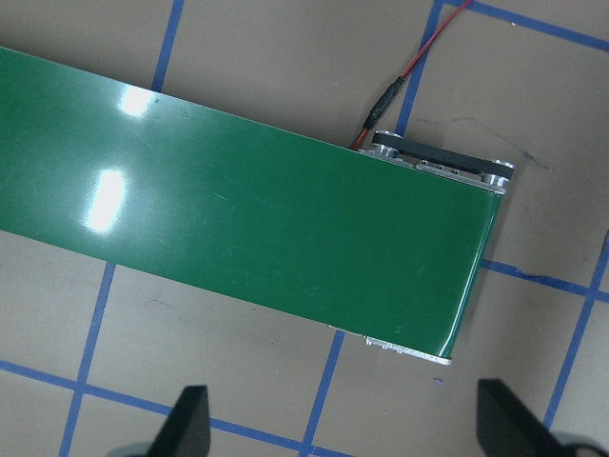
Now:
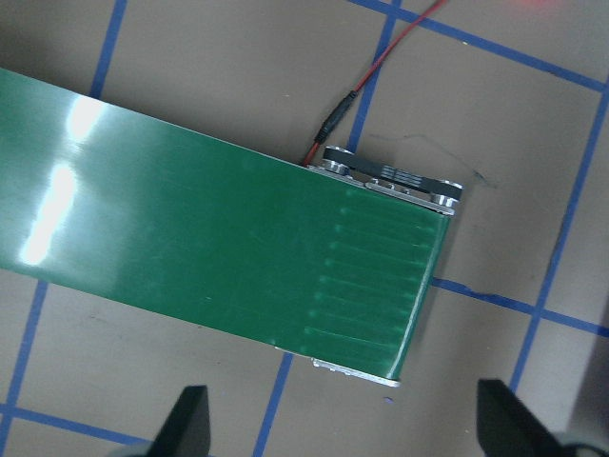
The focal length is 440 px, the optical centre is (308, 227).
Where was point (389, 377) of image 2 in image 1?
[441, 355]
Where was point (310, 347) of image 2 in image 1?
[363, 325]
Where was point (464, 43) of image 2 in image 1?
[513, 24]
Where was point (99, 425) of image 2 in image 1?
[162, 401]
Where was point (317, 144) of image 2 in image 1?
[366, 129]
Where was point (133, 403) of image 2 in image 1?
[193, 380]
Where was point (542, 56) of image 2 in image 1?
[593, 34]
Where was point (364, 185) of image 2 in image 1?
[415, 166]
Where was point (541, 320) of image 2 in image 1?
[596, 302]
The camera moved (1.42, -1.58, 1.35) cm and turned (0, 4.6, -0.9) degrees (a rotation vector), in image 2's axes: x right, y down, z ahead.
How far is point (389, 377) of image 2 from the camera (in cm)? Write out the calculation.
Match in image 1: (441, 355)
Lens distortion: small
Corrected for the turn = (441, 355) rotated by (0, -4.6, 0.9) degrees = (401, 354)
Shift in y = 354 − 377 = -23 px
Pixels from centre = 354 − 227 = 127 px
Depth = (focal length × move down − pixels from centre × move ahead) / shift = (440 × (-1.58) − 127 × 1.35) / (-23) = (-695.2 − 171.45) / (-23) = -866.65 / (-23) = 37.7 cm
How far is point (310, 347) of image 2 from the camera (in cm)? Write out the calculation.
Match in image 1: (363, 325)
Lens distortion: small
Corrected for the turn = (363, 325) rotated by (0, -4.6, 0.9) degrees = (326, 325)
Shift in y = 325 − 347 = -22 px
Pixels from centre = 325 − 227 = 98 px
Depth = (focal length × move down − pixels from centre × move ahead) / shift = (440 × (-1.58) − 98 × 1.35) / (-22) = (-695.2 − 132.3) / (-22) = -827.5 / (-22) = 37.6 cm
